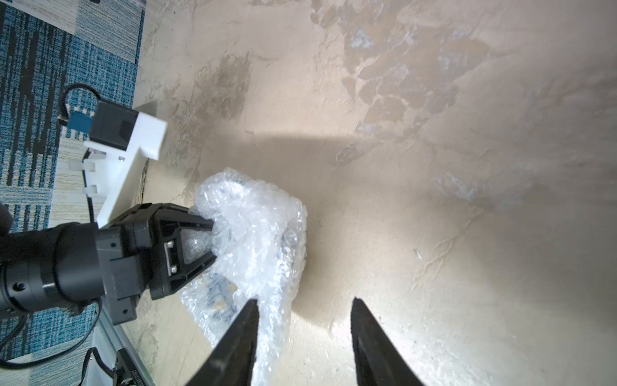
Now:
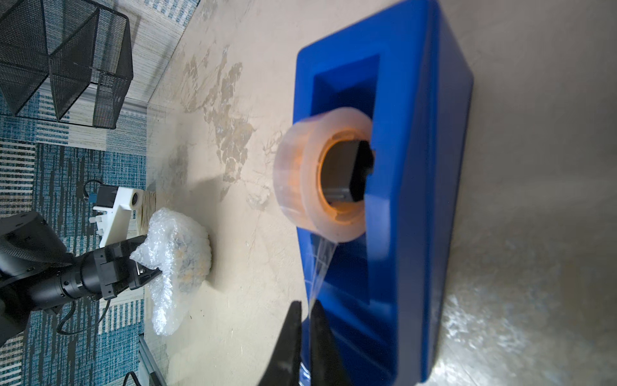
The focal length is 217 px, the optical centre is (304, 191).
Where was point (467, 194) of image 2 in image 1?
out of view
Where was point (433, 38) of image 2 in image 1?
out of view
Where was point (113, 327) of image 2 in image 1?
hidden
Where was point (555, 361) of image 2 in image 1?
out of view
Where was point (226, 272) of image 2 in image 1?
[337, 281]
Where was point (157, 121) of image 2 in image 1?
[174, 12]
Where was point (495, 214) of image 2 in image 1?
out of view
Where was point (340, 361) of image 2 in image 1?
on the gripper
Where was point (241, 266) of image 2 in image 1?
[390, 285]
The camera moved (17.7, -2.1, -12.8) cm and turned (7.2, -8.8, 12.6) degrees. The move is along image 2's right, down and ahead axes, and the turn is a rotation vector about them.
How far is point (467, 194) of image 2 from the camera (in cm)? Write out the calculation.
Match in image 1: out of view, so can't triangulate
Estimated depth ≈ 11.0 cm
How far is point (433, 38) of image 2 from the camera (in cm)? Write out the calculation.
Match in image 1: out of view, so can't triangulate
Estimated depth ≈ 6.6 cm
